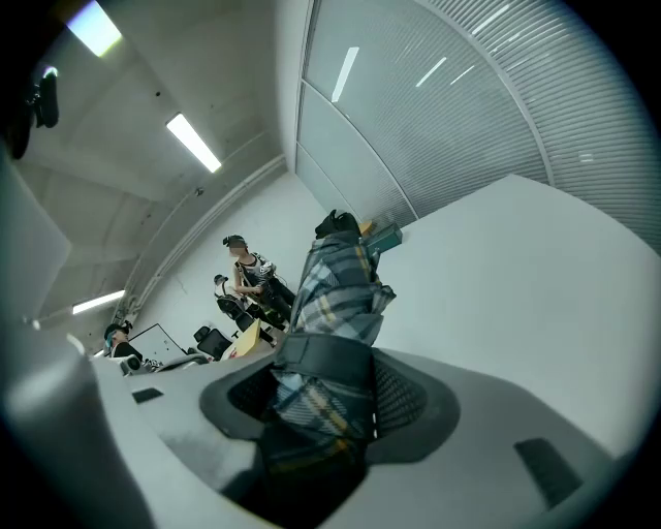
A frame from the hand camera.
Could you work out the distance between the point at (251,327) and the point at (312,221)?
1) 1.35 m
2) 4.10 m
3) 2.35 m
Answer:
3)
i need the depth for the point at (335,198)
1) 1.35 m
2) 2.39 m
Answer:
2)
Please report the distance between the lens and the point at (382,213).
1) 1.71 m
2) 3.73 m
3) 0.79 m
Answer:
1)
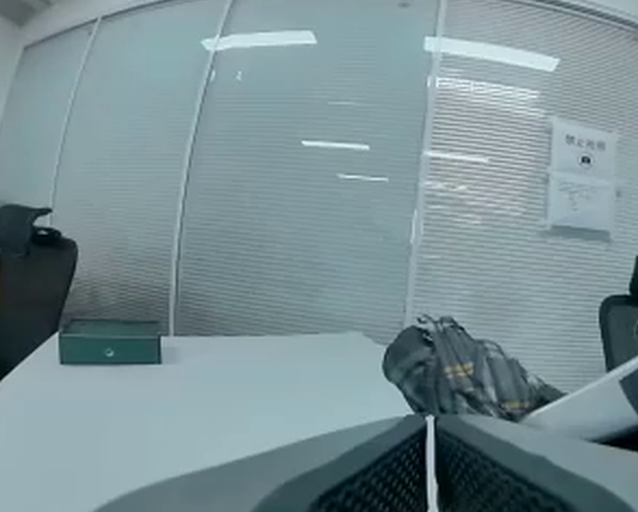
Could you work out the distance between the point at (491,81) and the umbrella at (458,369)?
1) 1.42 m
2) 2.82 m
Answer:
1)
i need the depth for the umbrella at (458,369)
1) 0.09 m
2) 0.14 m
3) 0.22 m
Answer:
2)
Please report the distance between the lens and the point at (491,81).
1) 0.58 m
2) 2.24 m
3) 1.14 m
Answer:
3)
